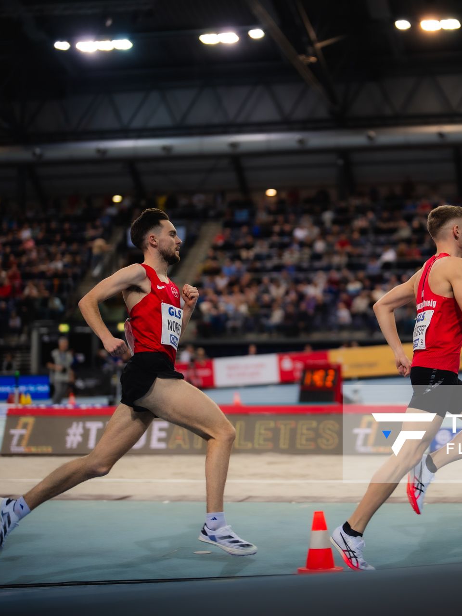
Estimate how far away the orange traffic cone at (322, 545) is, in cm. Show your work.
Opposite edges: (319, 510), (319, 572)
Physical size ≈ 34.2 cm
Size in the image = 572 − 510 = 62 px
Focal length ≈ 750 px
Depth = focal length × physical size ÷ size in the image = 750 × 34.2 ÷ 62 = 413.7 cm
